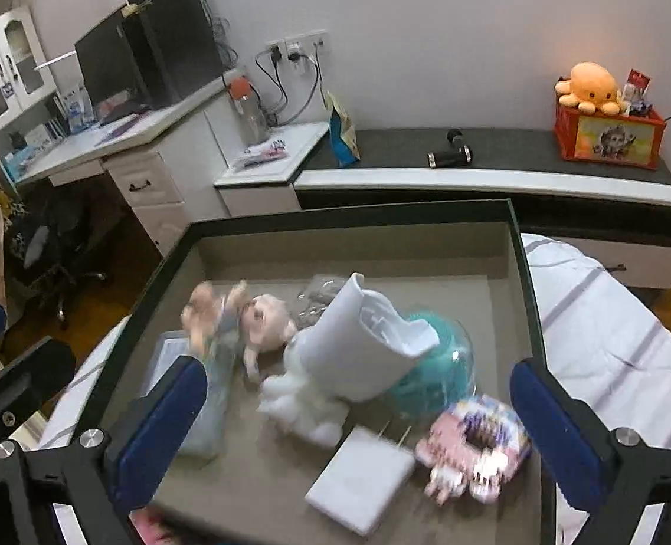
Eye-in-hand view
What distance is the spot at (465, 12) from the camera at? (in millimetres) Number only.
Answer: 826
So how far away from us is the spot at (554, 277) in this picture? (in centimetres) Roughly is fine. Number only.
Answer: 24
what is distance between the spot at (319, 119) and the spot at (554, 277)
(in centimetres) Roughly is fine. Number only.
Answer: 119
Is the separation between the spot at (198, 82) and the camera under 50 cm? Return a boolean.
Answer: False
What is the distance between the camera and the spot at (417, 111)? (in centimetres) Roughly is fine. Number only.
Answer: 112
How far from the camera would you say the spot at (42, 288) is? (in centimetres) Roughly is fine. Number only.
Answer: 158
